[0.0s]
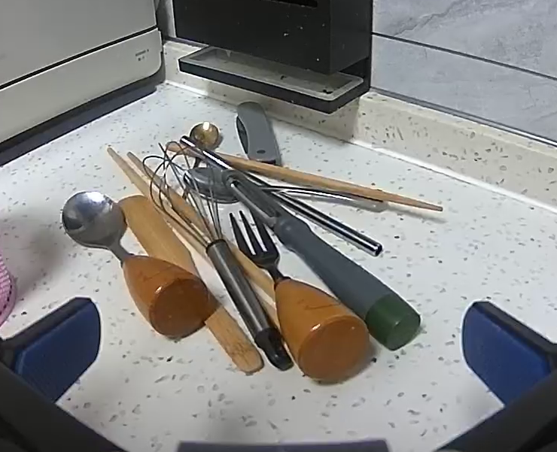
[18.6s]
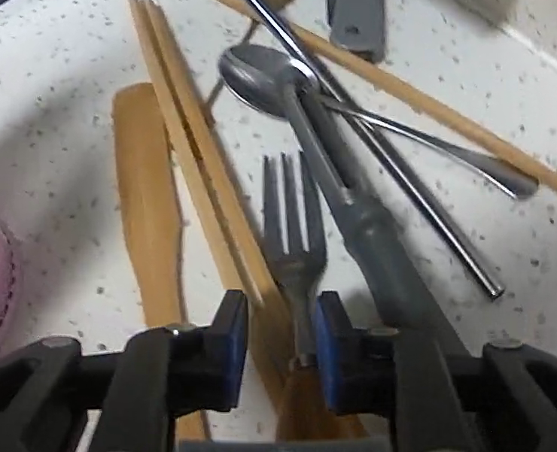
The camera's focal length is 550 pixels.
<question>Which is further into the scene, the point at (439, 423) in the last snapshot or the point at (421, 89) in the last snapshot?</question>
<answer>the point at (421, 89) in the last snapshot</answer>
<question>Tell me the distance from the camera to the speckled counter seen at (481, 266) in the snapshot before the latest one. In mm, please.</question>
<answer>318mm</answer>
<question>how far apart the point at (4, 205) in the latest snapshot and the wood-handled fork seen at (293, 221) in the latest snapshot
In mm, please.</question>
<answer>127mm</answer>
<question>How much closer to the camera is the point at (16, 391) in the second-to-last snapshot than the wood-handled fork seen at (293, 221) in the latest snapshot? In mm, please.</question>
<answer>132mm</answer>
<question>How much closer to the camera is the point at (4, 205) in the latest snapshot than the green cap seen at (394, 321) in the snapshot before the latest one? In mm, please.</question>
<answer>45mm</answer>
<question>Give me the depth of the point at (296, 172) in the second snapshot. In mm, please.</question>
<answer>218mm</answer>
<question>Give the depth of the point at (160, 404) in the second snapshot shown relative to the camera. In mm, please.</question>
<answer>72mm</answer>
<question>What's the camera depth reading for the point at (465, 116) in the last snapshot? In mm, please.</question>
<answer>219mm</answer>
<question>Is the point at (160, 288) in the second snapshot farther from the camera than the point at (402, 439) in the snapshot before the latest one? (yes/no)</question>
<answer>no</answer>
